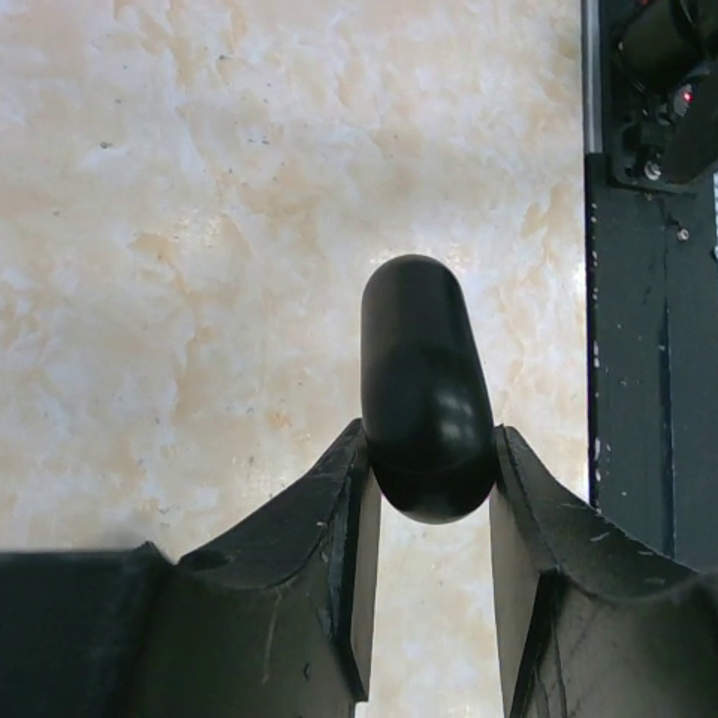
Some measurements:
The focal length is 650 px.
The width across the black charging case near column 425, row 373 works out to 2.3 centimetres.
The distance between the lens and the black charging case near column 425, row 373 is 11.7 centimetres.
